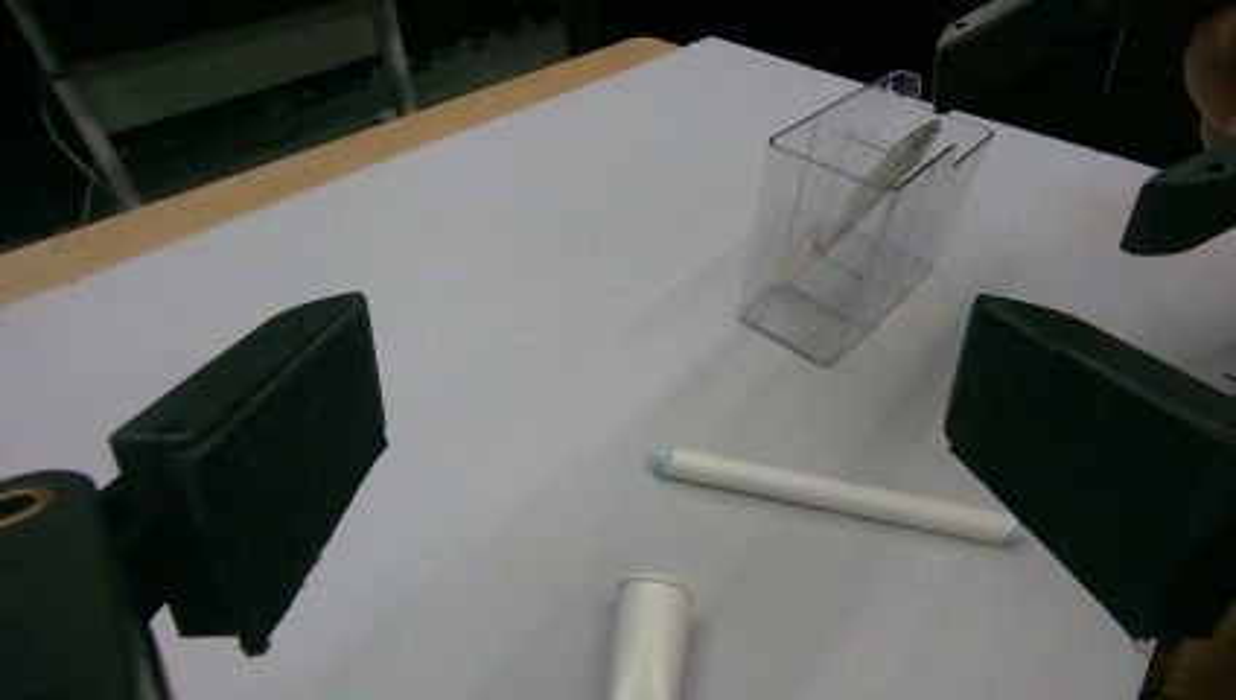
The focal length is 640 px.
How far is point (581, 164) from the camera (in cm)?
47.2
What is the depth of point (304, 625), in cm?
22.6
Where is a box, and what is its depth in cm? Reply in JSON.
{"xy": [861, 220], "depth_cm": 26.7}
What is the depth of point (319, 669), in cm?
21.5
